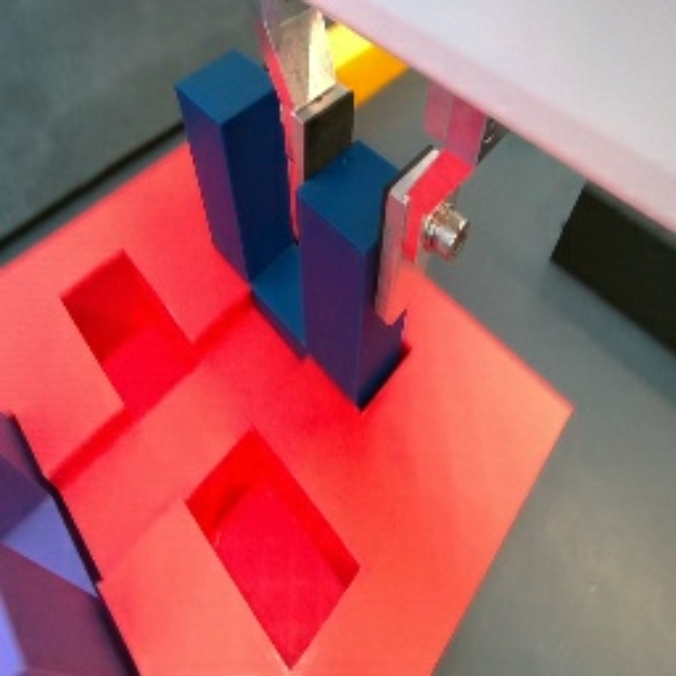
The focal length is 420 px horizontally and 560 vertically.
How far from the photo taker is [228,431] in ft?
0.583

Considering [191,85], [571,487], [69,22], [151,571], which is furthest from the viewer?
[69,22]

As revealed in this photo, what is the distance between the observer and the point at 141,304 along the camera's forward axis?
9.18 inches

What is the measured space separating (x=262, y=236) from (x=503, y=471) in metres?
0.130

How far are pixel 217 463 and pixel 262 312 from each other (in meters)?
0.059

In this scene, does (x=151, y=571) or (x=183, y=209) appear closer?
(x=151, y=571)

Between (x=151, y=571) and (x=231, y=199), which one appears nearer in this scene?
(x=151, y=571)

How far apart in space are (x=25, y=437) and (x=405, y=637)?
166 mm

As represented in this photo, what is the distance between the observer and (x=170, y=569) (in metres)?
0.144

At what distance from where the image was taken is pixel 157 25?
324mm

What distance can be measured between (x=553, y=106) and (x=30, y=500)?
192 millimetres

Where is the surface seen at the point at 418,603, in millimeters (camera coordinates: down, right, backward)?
(67, 30, -140)

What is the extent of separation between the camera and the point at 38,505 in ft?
0.530

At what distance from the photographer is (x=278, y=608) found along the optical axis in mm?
181

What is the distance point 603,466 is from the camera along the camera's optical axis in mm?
218

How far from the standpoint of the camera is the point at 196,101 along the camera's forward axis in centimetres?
16.1

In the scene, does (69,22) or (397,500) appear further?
(69,22)

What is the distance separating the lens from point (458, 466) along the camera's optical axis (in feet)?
0.530

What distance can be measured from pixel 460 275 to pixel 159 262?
0.612 feet

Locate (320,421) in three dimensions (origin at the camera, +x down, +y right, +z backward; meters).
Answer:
(0.025, -0.004, -0.170)

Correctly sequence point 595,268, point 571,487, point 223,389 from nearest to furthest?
point 223,389
point 571,487
point 595,268

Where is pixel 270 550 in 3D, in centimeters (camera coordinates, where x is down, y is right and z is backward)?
(7.3, -2.7, -19.1)

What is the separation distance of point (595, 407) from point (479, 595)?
11.0 cm
